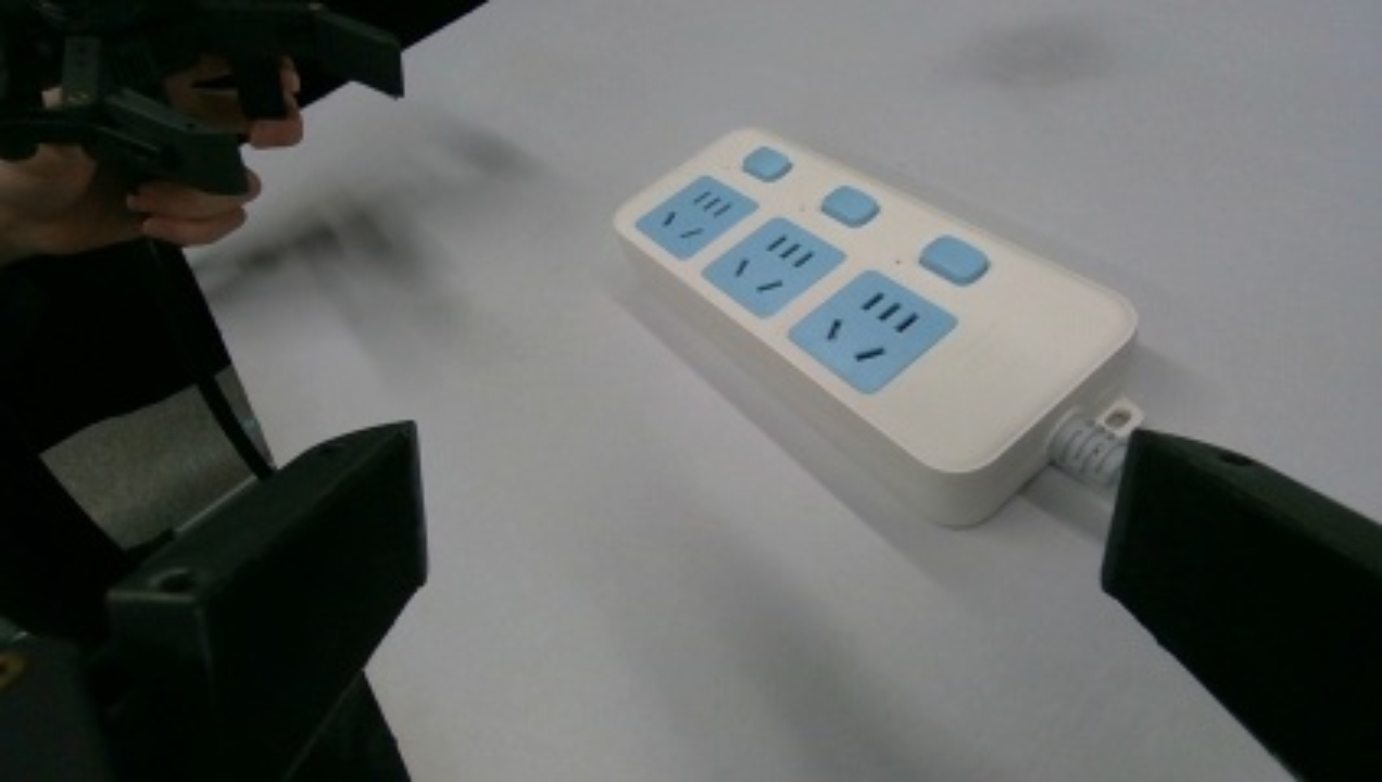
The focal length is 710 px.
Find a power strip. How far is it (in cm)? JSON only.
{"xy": [875, 320], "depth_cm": 19.5}
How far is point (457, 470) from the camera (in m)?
0.25
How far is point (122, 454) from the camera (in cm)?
155.6
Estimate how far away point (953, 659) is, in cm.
16.4
